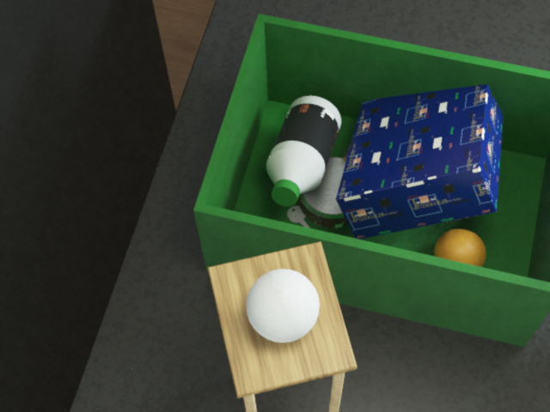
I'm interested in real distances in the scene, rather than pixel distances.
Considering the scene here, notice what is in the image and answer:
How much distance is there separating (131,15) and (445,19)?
1.825 ft

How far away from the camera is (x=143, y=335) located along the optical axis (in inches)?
44.09

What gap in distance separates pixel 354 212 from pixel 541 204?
0.26 meters

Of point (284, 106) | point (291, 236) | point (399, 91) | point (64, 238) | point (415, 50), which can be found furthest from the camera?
point (64, 238)

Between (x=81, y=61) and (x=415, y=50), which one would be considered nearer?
(x=415, y=50)

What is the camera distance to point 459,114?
1075 millimetres

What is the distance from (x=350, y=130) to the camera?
48.53 inches

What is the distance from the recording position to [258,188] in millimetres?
1198

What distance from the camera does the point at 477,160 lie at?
991 millimetres

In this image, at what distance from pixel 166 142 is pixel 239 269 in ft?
1.48

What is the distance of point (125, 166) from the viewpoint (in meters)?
1.76

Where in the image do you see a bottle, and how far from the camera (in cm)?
(302,148), 109.1 cm

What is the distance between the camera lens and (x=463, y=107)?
108.3 cm

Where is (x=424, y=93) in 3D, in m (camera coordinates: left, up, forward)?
(-0.178, 0.134, 1.146)

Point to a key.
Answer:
(296, 216)

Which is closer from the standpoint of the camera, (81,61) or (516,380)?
(516,380)

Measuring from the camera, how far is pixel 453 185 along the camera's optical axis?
3.281 feet

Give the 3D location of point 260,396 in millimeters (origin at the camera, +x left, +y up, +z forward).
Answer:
(16, -215, 1085)

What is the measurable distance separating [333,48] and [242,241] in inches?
10.05
